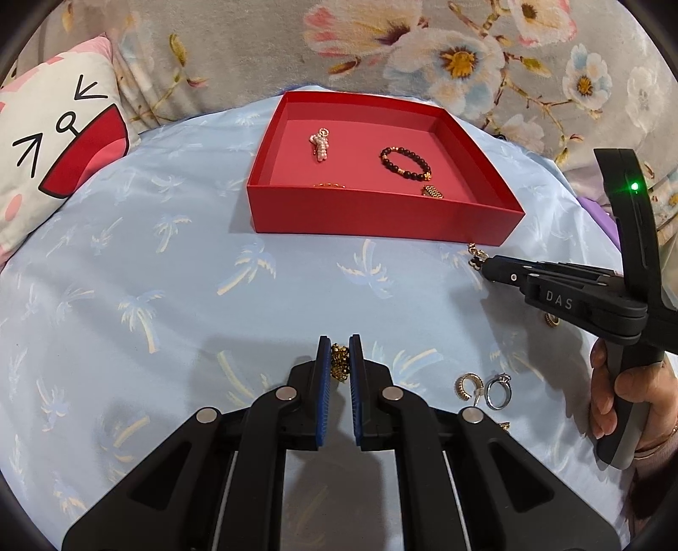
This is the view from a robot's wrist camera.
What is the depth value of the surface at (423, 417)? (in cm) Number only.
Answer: 6.5
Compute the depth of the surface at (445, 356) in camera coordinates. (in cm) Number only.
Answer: 14.9
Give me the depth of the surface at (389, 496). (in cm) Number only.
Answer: 9.1
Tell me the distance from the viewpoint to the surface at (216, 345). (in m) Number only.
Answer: 0.137
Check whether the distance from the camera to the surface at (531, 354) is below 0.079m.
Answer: No.
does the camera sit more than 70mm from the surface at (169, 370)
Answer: Yes.
